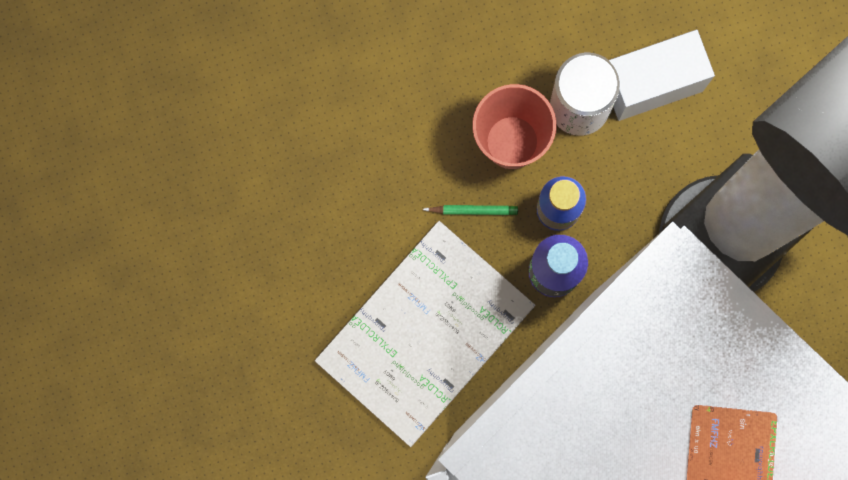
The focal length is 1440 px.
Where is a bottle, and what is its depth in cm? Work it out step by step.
Location: (558, 265)
Edge pixels: (537, 246), (576, 285)
Apparent size = sqrt((576 - 537)^2 + (285 - 246)^2) = 55 px
Physical size: about 5.5 cm
Depth = focal length * physical size / apparent size = 1440 * 5.5 / 55 = 144.0 cm
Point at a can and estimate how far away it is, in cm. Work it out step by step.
Location: (584, 93)
Edge pixels: (555, 80), (611, 106)
Apparent size = sqrt((611 - 555)^2 + (106 - 80)^2) = 62 px
Physical size: about 6.3 cm
Depth = focal length * physical size / apparent size = 1440 * 6.3 / 62 = 146.3 cm
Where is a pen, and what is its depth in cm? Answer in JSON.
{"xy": [475, 210], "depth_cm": 157.3}
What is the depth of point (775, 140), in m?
0.924
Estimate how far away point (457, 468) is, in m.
0.920
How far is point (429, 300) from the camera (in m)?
1.566
